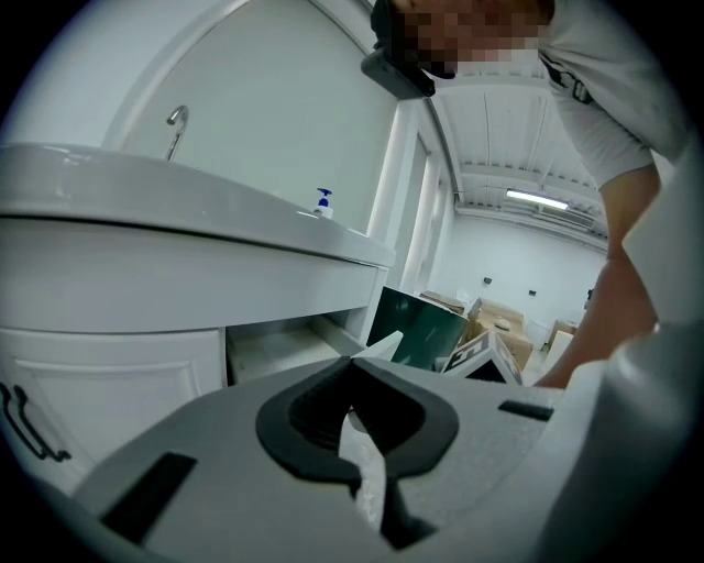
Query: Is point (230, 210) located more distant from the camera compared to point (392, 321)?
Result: no
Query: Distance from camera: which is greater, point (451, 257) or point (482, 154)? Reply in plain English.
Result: Between point (451, 257) and point (482, 154), the one lying at greater depth is point (451, 257).
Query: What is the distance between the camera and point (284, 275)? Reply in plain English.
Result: From the lens, point (284, 275) is about 0.200 m away.
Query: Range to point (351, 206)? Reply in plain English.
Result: From the viewpoint of this photo, point (351, 206) is 1.152 m away.
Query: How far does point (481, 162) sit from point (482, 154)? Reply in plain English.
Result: The real-world distance between point (482, 154) and point (481, 162) is approximately 0.228 m.
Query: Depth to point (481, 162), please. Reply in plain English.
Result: In camera coordinates, point (481, 162) has a depth of 2.137 m.
